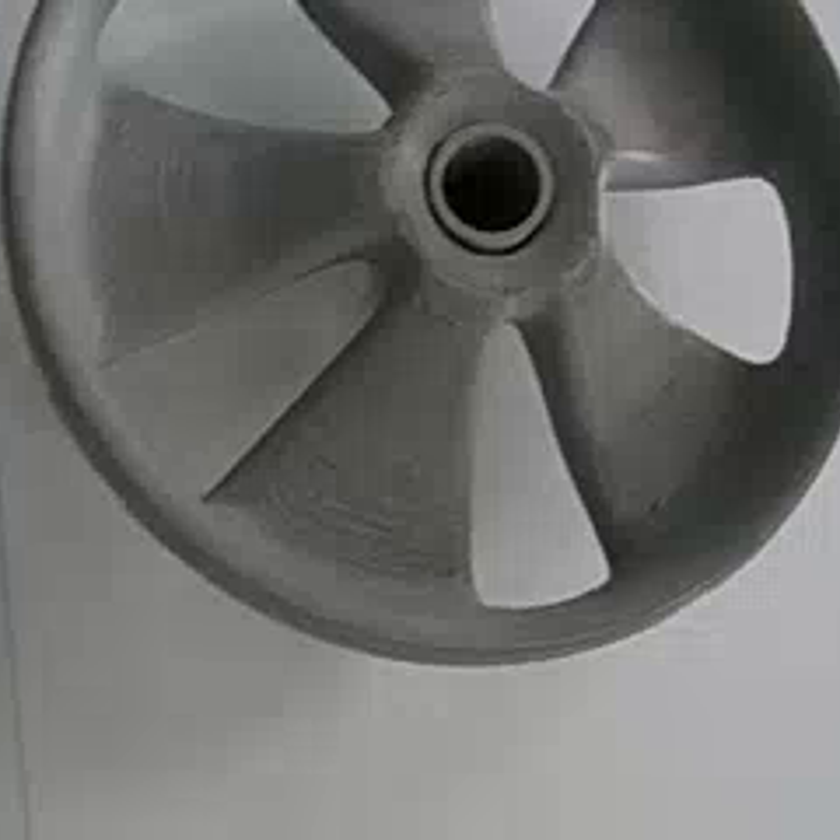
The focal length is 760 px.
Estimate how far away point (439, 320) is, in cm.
23.7
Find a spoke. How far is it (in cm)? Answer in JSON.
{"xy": [232, 204], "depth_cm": 23.8}
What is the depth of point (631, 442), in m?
0.252
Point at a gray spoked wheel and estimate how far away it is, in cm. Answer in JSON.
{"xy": [176, 208], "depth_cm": 23.8}
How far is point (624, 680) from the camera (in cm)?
33.3
